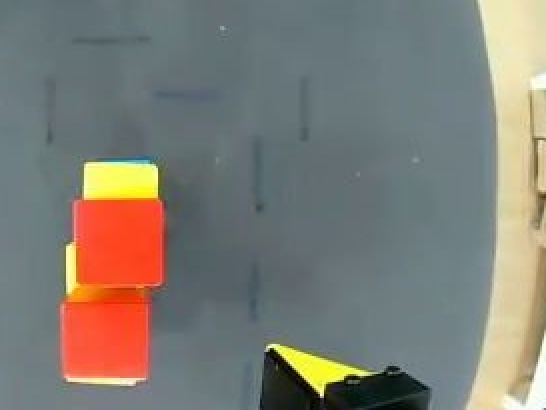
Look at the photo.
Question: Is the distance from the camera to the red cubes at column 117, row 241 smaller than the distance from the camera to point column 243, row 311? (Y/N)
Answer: Y.

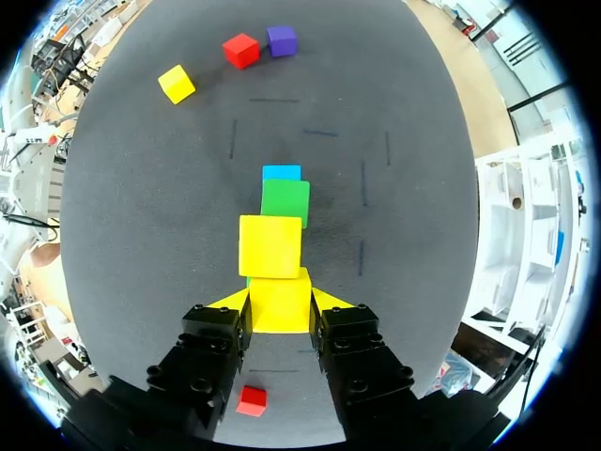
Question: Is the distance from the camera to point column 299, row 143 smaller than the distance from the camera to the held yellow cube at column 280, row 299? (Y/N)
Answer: N.

